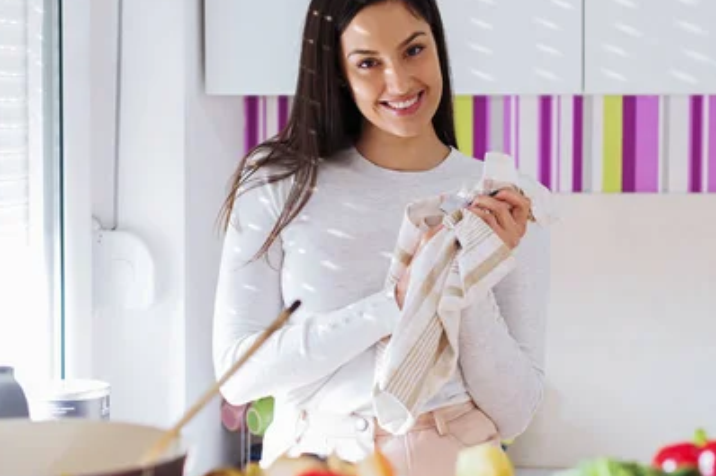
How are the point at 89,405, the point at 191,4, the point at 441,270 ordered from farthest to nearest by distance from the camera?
the point at 191,4 > the point at 89,405 > the point at 441,270

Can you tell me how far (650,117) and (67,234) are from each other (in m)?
1.28

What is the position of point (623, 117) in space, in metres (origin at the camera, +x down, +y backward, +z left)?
(-0.27, -2.90, -0.59)

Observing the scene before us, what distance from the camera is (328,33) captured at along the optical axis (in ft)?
6.15

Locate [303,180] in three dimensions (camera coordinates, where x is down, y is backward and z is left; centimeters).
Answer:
(-8, -188, 8)

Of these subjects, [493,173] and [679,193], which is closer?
[493,173]

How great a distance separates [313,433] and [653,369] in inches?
48.2

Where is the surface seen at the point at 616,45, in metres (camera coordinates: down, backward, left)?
(-0.36, -2.48, -0.49)

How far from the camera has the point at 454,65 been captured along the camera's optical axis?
2.52 meters

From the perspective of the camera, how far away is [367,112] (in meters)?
1.86

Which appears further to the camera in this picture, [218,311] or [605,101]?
[605,101]

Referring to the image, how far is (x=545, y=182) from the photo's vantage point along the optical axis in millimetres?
2921

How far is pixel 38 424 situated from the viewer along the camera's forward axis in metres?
1.28

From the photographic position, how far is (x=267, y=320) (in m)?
1.87

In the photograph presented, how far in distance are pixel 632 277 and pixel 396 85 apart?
1189 mm

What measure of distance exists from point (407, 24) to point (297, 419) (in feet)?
1.88

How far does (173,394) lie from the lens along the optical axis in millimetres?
2550

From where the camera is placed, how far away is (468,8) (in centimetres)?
250

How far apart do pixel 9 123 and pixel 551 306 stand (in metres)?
1.21

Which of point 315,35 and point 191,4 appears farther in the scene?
point 191,4

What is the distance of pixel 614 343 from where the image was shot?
9.32 feet

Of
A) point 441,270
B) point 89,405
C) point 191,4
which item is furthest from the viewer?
point 191,4

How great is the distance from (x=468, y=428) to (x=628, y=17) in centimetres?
100
